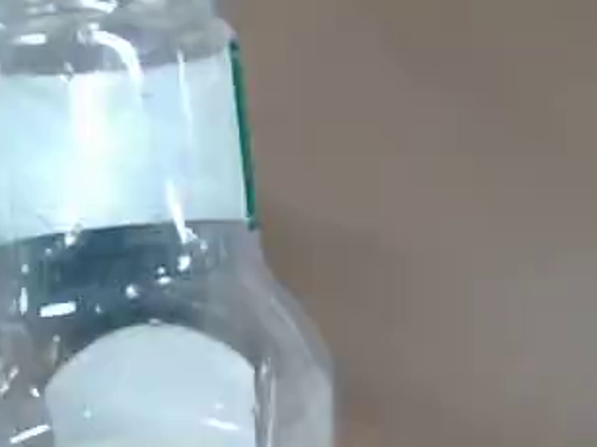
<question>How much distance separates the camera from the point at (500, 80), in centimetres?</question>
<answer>59.9</answer>
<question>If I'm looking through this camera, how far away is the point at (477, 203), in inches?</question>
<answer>23.1</answer>
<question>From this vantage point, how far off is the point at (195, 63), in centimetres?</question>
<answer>10.3</answer>
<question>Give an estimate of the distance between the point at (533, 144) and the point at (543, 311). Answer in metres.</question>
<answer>0.125</answer>
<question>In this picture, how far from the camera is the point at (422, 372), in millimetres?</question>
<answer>568</answer>
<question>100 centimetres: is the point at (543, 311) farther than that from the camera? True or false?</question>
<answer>false</answer>
